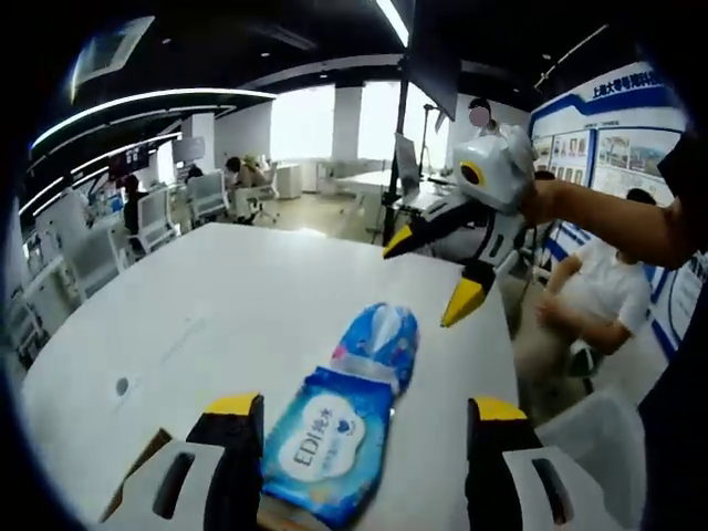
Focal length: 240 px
Give the depth of the floral pack at pixel (379, 341) relative to the camera. Reply in plain English.
Answer:
The depth is 0.30m.
What distance separates the spot at (220, 185) from the camera? Reply in plain English.
Answer:
Close to 2.31m.
Depth ordering question: the spot at (330, 196) in front of the spot at (520, 133) relative to the camera? True or false?
Answer:
false
Distance of the floral pack at pixel (379, 341) relative to the spot at (206, 125)? Reply in plain English.
Answer:
I'd say 6.14m.
What's the z-distance of the spot at (206, 125) from the camera? Reply in plain English.
Answer:
3.38m, roughly.
